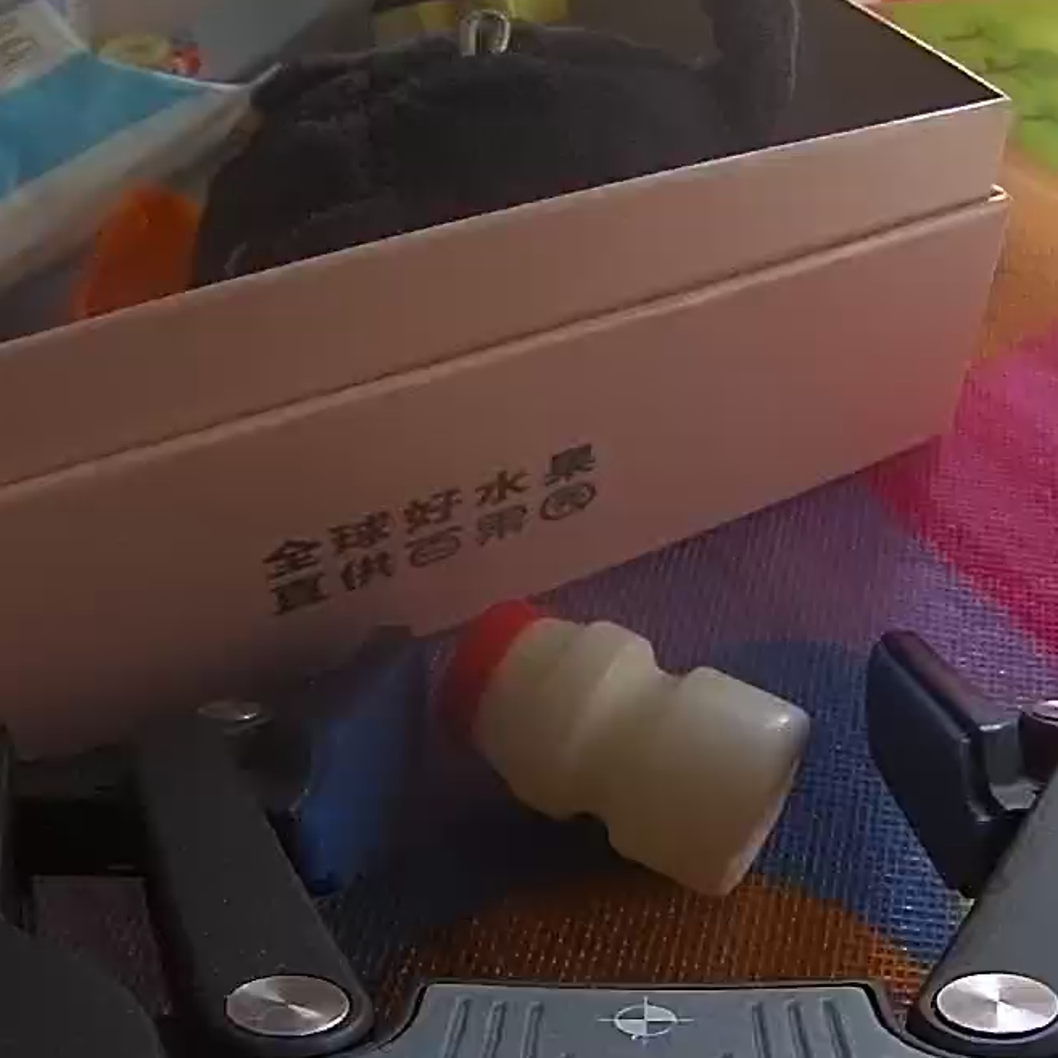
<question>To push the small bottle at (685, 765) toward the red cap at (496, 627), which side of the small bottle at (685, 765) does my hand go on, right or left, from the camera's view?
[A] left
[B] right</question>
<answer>[B] right</answer>
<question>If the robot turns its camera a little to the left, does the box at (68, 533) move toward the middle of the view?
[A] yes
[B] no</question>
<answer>[A] yes</answer>
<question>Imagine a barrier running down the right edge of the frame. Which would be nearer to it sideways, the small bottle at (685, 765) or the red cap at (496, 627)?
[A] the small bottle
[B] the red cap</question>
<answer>[A] the small bottle</answer>
